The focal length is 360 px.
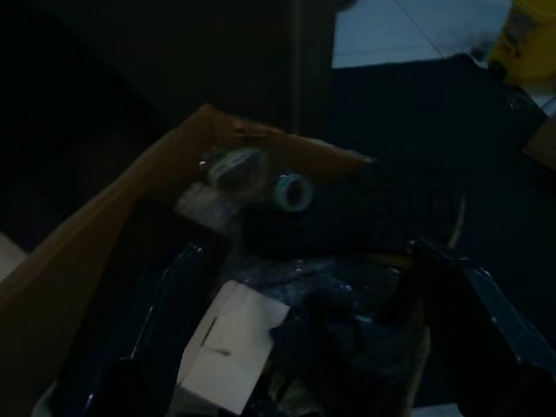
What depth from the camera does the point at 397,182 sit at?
318 mm

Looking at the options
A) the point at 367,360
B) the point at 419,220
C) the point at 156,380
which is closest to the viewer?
the point at 156,380

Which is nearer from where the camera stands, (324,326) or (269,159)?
(324,326)

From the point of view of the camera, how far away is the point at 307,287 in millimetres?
296

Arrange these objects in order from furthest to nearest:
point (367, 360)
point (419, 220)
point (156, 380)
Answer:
point (419, 220) → point (367, 360) → point (156, 380)

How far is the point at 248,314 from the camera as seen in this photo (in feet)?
0.908

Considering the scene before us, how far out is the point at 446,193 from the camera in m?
0.312

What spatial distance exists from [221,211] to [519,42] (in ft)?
4.587

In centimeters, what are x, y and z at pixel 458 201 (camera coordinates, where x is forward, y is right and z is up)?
(31.3, 15.4, 0.6)

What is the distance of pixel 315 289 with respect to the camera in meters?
0.292

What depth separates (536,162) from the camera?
1.063 meters

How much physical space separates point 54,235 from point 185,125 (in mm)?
154

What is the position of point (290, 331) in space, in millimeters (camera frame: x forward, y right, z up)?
(265, 6, -92)

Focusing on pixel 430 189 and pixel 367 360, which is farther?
pixel 430 189

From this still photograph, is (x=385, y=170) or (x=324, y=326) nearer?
(x=324, y=326)

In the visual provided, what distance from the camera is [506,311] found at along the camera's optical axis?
0.071 metres

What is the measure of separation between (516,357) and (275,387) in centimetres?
23.2

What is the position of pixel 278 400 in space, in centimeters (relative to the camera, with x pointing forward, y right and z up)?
(26.3, -0.3, -14.2)

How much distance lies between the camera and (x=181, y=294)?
0.089 meters

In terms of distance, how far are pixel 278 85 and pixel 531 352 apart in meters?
0.446

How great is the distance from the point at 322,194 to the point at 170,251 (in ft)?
0.788

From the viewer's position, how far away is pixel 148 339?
0.068m

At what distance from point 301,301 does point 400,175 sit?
143 mm
